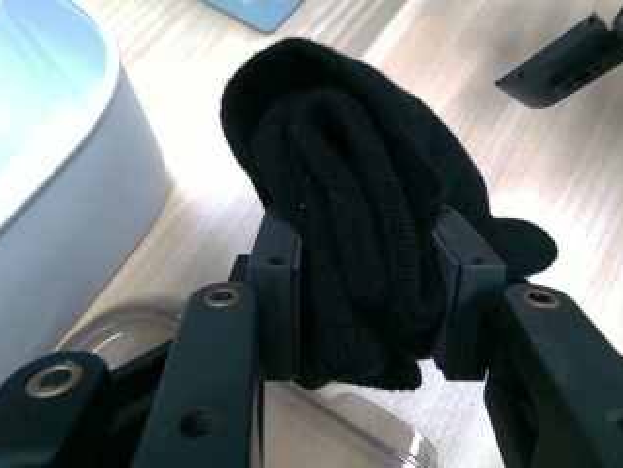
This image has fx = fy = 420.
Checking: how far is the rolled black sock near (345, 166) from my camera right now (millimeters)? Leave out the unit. 73
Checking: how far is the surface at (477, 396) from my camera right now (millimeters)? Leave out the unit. 163
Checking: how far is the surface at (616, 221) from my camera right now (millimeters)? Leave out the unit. 193
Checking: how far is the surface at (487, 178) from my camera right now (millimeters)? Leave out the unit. 198
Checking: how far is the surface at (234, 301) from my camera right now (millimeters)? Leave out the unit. 64
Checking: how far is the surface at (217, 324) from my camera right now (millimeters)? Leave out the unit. 61
